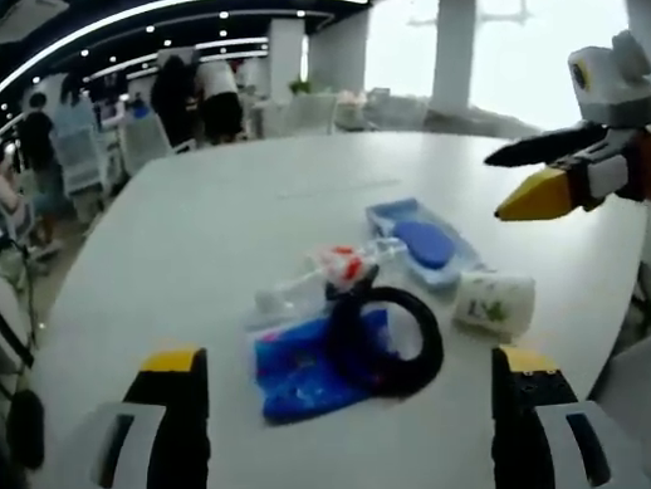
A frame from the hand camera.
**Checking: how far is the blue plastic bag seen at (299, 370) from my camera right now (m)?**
Depth: 0.205 m.

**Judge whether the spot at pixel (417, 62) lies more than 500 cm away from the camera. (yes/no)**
No

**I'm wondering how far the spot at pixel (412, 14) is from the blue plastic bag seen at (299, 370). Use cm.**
About 413.1 cm, straight-line.

